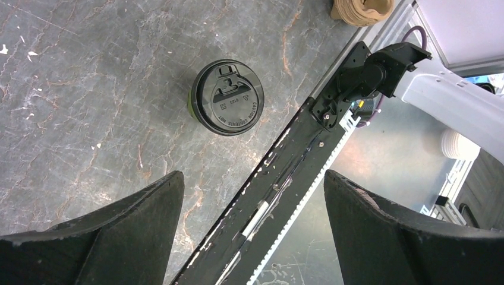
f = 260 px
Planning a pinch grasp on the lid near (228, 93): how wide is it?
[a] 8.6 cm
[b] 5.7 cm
a
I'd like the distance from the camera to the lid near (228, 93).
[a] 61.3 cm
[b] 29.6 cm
b
